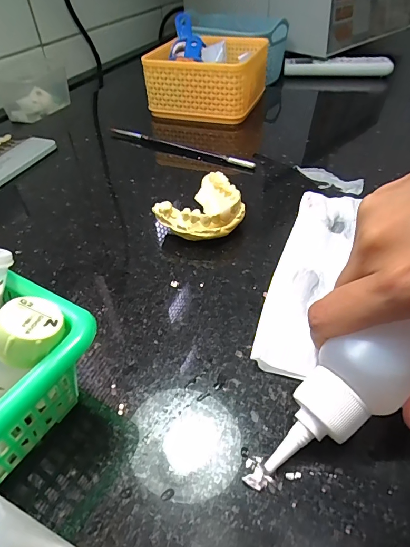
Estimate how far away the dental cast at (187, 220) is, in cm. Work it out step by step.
Opposite edges: (169, 231), (239, 191)
Real size across the view ≈ 6.2 cm
Apparent size = sqrt((239 - 169)^2 + (231 - 191)^2) = 81 px
Focal length ≈ 360 px
Distance = focal length * real size / apparent size = 360 * 6.2 / 81 = 27.6 cm
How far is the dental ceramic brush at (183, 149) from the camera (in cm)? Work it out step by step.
Opposite edges: (112, 132), (255, 169)
Real size across the view ≈ 15.9 cm
Apparent size = sqrt((255 - 112)^2 + (169 - 132)^2) = 148 px
Distance = focal length * real size / apparent size = 360 * 15.9 / 148 = 38.7 cm
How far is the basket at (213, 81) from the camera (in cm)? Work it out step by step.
Opposite edges: (144, 79), (265, 79)
Real size across the view ≈ 15.9 cm
Apparent size = 265 - 144 = 121 px
Distance = focal length * real size / apparent size = 360 * 15.9 / 121 = 47.3 cm
